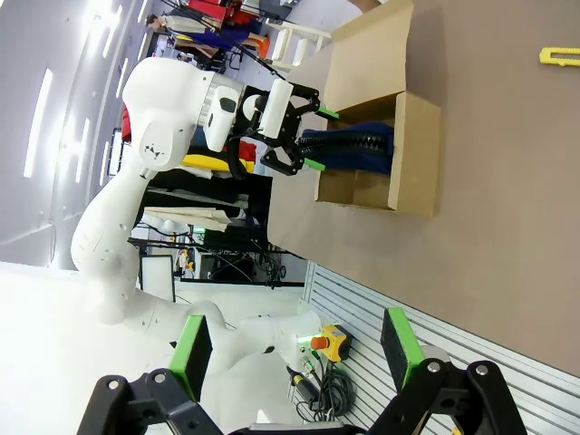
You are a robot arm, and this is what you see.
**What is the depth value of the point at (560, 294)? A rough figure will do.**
I'd say 11 inches.

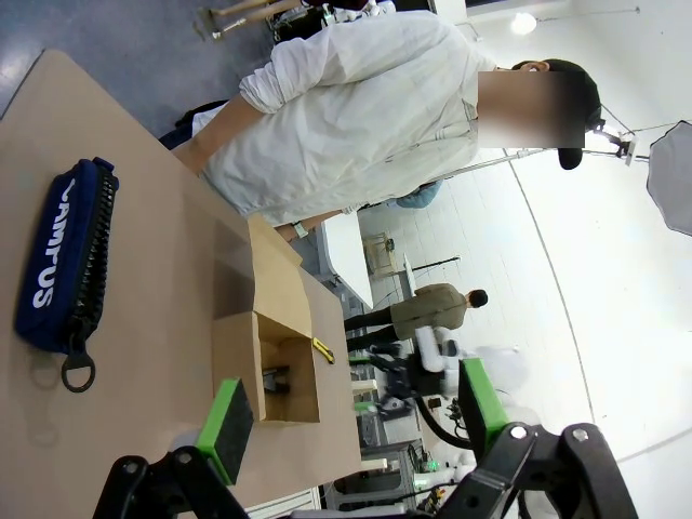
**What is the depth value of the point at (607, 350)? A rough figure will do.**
I'd say 140 inches.

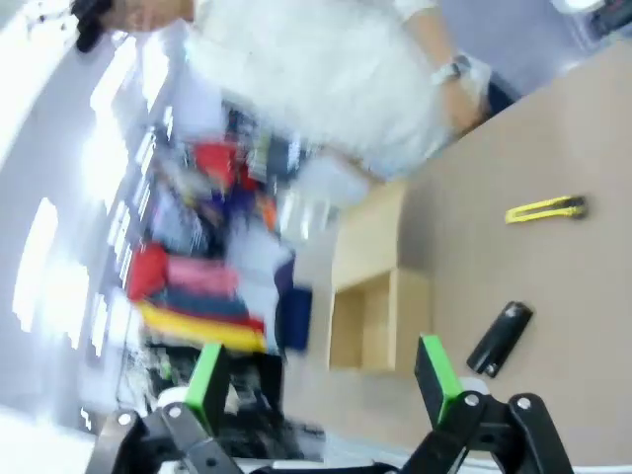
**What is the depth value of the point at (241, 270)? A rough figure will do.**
I'd say 218 inches.

